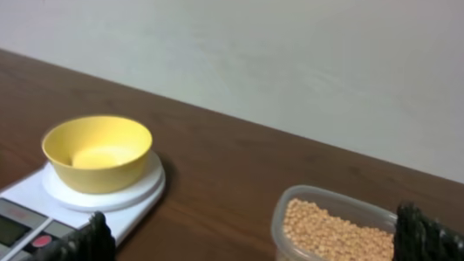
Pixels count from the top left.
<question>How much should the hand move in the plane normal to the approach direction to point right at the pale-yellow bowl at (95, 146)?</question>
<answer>To line the gripper up with the pale-yellow bowl at (95, 146) in its own frame, it should move 20.6 cm left and 9.5 cm down.</answer>
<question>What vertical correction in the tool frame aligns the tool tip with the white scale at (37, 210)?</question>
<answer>The up/down offset of the white scale at (37, 210) from the tool axis, in the gripper's own frame, is 12.8 cm down.</answer>
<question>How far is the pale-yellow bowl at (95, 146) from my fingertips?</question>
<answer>The distance separating the pale-yellow bowl from the fingertips is 35.2 cm.</answer>
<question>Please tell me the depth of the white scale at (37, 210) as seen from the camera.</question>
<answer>From where the picture was taken, the white scale is about 30.7 cm away.</answer>
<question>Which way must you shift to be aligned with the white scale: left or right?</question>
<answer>Aligning the TCP with the white scale requires a shift to the left.</answer>
